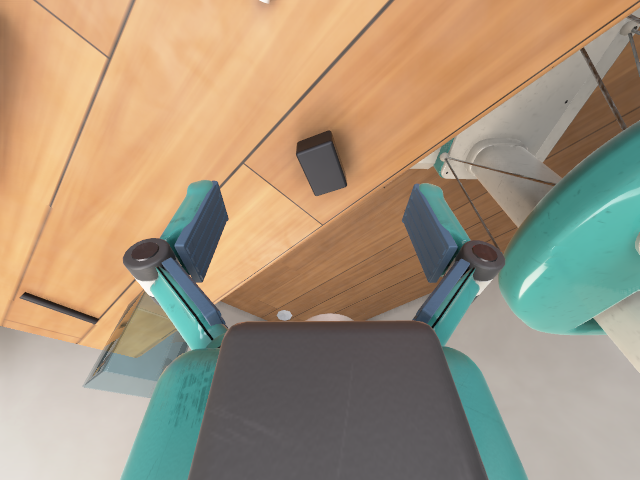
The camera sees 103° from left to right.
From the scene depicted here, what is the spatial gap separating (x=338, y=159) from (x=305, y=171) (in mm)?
35

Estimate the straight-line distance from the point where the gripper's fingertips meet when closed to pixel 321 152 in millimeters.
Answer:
126

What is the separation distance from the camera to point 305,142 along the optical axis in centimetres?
25.4

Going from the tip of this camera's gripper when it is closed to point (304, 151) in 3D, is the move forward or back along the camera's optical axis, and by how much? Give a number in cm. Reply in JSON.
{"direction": "forward", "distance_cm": 10.9}

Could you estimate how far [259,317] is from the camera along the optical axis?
2043 millimetres

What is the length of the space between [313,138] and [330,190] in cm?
5.5

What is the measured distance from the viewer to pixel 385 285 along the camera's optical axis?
1761 mm

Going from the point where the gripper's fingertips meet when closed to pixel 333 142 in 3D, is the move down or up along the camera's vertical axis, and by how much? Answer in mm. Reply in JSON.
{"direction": "up", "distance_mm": 72}

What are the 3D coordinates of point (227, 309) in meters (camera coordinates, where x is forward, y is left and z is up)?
(1.865, 0.677, -0.509)

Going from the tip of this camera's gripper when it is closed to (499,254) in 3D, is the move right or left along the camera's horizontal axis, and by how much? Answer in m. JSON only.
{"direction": "right", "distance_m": 0.068}

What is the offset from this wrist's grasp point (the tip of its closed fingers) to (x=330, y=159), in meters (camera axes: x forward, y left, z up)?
(0.114, -0.012, 0.058)

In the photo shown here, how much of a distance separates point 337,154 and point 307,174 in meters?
0.036

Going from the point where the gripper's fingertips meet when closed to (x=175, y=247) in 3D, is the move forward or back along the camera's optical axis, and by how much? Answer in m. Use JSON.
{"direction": "back", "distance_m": 0.041}

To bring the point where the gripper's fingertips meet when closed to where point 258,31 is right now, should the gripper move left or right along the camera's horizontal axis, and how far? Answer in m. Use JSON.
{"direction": "left", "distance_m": 0.047}

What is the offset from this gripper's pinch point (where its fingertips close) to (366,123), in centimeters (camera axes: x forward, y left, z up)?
(11.8, -4.8, 9.5)

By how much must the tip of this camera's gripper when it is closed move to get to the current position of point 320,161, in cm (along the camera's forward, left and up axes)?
(11.6, -0.2, 5.6)

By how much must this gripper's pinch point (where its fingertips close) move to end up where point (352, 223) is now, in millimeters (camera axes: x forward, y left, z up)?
(1208, -173, 66)

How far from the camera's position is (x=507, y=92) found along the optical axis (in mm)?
236

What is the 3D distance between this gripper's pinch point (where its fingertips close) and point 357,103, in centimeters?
15.5

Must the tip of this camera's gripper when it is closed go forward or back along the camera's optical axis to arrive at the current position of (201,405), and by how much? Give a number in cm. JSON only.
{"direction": "back", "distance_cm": 8.8}
